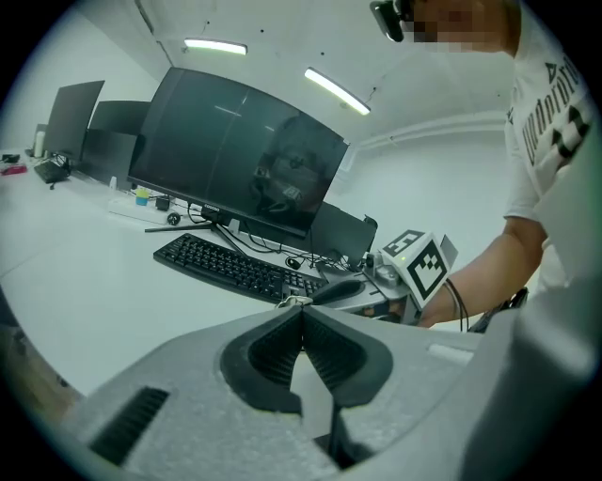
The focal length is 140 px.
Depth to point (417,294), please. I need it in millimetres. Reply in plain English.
Approximately 125 mm.
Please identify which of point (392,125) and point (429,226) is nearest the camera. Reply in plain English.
It looks like point (429,226) is nearer.
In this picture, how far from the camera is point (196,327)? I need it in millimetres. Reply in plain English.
162 mm.
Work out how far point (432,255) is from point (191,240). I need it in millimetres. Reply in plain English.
478 mm
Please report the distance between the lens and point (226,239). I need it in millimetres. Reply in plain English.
I'd say 433 mm.
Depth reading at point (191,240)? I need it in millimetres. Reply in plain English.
I'd estimate 319 mm.
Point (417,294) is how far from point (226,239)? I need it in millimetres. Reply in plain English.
I'd say 487 mm.
